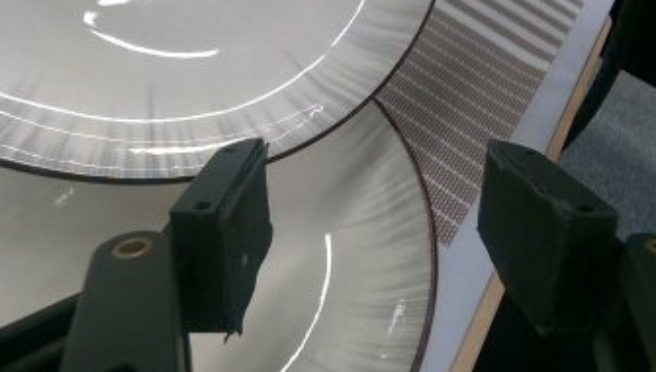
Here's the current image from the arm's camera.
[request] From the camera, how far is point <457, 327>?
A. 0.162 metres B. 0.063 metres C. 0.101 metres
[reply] A
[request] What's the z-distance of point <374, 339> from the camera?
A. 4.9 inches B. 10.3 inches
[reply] A
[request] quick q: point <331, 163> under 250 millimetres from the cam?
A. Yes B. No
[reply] A
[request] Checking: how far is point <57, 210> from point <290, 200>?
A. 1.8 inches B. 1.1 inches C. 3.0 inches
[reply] C
